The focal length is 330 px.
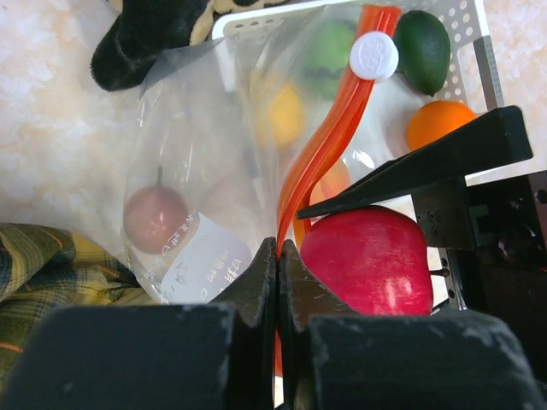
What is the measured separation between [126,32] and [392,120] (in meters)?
0.313

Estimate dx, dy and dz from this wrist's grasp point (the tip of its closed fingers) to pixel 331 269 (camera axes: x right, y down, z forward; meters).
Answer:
(0.026, 0.013, 0.021)

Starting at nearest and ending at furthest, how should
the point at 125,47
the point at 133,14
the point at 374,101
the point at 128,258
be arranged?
the point at 133,14
the point at 125,47
the point at 128,258
the point at 374,101

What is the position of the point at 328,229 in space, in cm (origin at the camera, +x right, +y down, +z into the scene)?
(2.8, 1.3, 18.3)

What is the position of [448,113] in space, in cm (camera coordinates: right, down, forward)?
(19.2, -10.4, 37.2)

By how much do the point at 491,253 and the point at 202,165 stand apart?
0.930 ft

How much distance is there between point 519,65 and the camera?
477mm

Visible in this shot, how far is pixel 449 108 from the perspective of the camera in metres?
0.375

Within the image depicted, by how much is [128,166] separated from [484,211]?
0.323 metres

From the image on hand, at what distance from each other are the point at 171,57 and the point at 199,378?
0.346 metres

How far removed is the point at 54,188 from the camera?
335 mm

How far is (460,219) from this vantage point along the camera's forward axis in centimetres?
17.6

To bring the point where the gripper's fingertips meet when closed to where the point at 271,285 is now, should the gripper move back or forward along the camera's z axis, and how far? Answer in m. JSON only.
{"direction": "back", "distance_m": 0.054}

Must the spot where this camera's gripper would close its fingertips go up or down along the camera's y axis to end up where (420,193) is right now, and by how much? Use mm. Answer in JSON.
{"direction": "up", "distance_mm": 27}

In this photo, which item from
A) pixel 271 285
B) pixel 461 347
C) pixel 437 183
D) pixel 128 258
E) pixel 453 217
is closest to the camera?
pixel 461 347

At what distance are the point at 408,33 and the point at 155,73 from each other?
282 mm

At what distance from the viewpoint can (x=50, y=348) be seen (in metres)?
0.031

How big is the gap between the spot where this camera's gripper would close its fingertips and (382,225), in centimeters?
5.9

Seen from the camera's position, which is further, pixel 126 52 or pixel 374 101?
pixel 374 101

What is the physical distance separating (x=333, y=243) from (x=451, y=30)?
0.359m

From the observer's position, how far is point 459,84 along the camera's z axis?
0.404 m

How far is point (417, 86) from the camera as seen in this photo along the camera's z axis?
0.411 meters

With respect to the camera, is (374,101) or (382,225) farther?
(374,101)

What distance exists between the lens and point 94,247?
338mm

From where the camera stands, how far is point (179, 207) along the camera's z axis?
36.1 cm

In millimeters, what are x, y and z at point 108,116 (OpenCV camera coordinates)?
(-177, -93, 345)

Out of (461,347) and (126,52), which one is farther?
(126,52)
